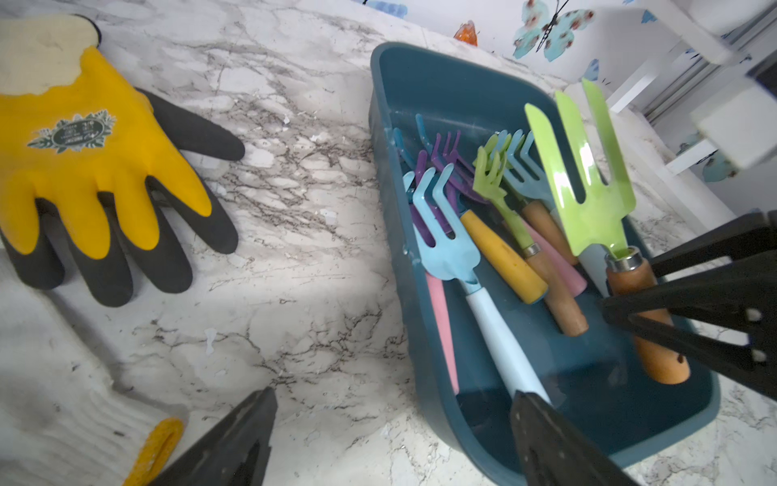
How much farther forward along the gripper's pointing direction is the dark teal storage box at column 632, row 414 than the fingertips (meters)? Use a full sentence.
Only counting the approach direction, the dark teal storage box at column 632, row 414 is forward of the fingertip plane by 0.07 m.
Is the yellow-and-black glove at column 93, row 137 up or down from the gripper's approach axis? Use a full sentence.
In the gripper's own frame, pointing straight at the yellow-and-black glove at column 93, row 137 requires the gripper to move up.
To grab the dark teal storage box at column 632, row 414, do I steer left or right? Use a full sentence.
To center on the dark teal storage box at column 632, row 414, the arm must translate right.
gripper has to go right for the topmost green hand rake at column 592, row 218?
yes
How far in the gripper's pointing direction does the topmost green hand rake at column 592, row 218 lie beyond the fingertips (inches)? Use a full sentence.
The fingertips would come level with the topmost green hand rake at column 592, row 218 after a forward move of 4 in.
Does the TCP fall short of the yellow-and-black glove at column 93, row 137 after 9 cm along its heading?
yes
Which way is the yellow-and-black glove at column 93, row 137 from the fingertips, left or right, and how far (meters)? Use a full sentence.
For the fingers to line up with the yellow-and-black glove at column 93, row 137, the hand should shift 0.20 m to the left.
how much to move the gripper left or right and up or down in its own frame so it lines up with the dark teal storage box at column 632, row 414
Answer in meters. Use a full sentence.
Aligning the claw with the dark teal storage box at column 632, row 414 in the gripper frame takes 0.18 m to the right and 0.11 m down.
